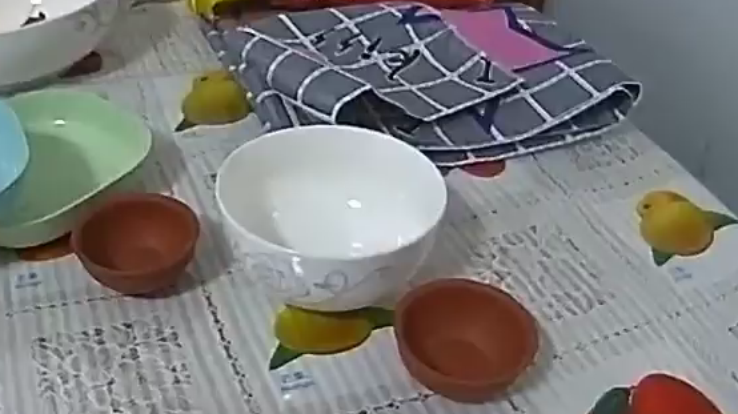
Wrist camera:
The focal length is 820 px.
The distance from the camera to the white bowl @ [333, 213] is 47.4 centimeters.
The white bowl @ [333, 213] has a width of 11.7 centimeters.
